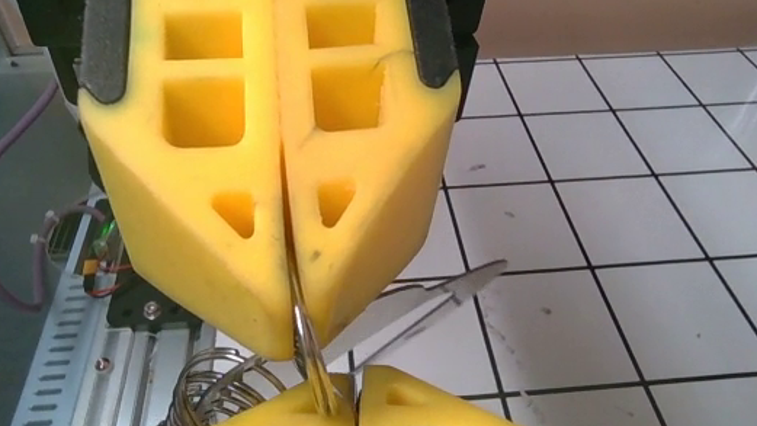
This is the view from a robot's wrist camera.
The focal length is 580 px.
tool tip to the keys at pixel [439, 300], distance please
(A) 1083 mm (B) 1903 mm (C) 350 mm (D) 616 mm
C
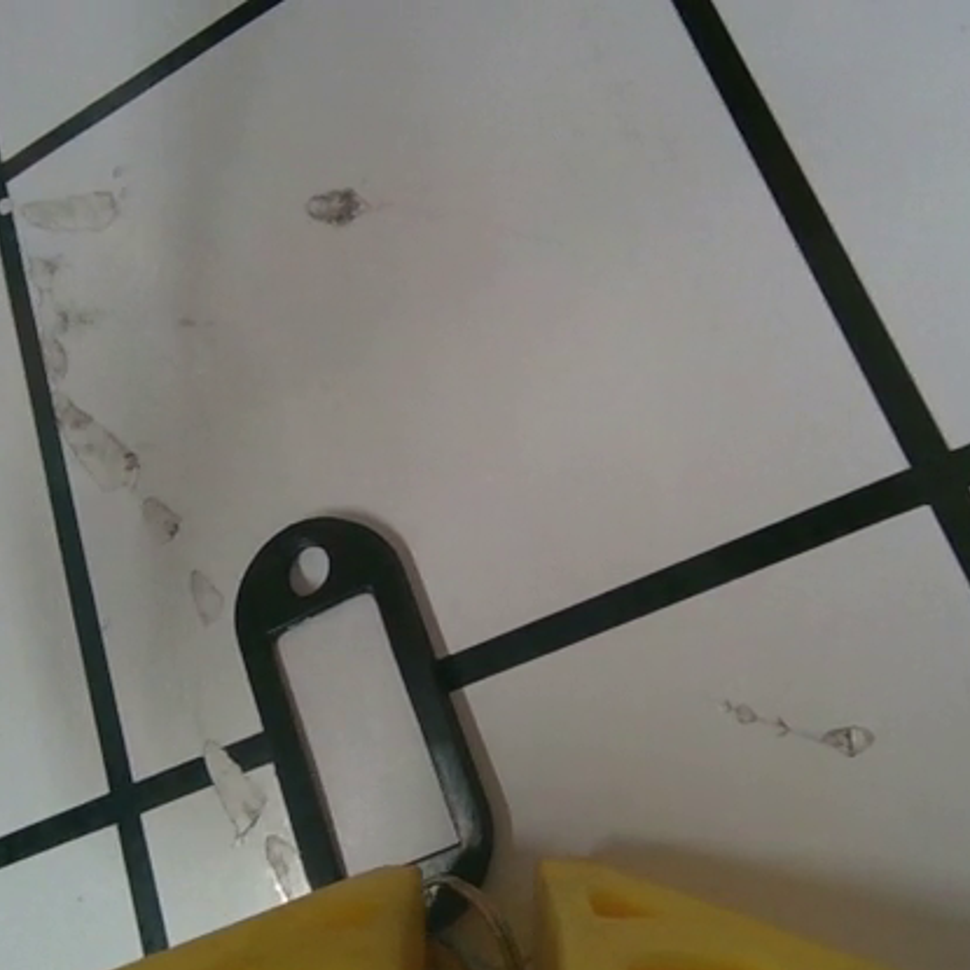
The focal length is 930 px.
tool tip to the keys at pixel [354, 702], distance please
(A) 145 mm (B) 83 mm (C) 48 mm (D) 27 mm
D
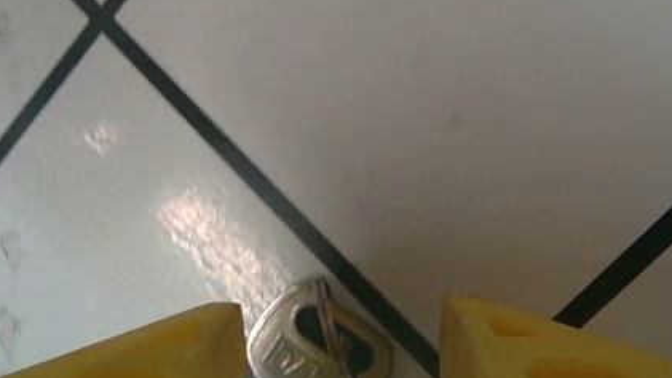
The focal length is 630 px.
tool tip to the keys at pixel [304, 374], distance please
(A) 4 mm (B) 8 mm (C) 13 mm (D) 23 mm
D
